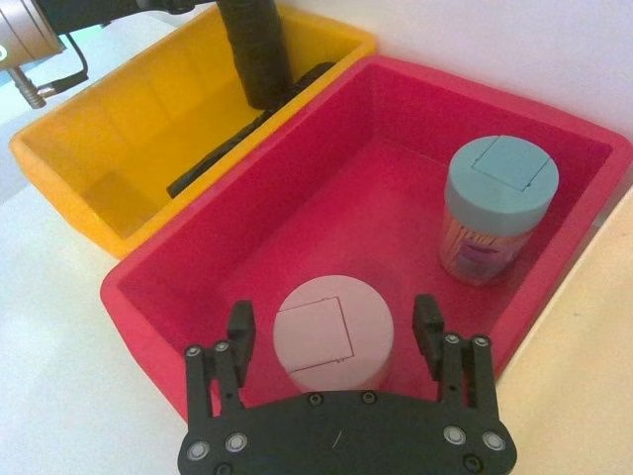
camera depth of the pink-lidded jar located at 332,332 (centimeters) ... 15.8
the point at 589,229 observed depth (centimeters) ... 18.1
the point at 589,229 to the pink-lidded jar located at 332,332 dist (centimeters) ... 13.2
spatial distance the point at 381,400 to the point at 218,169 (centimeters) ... 17.8
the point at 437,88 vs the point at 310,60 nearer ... point at 437,88
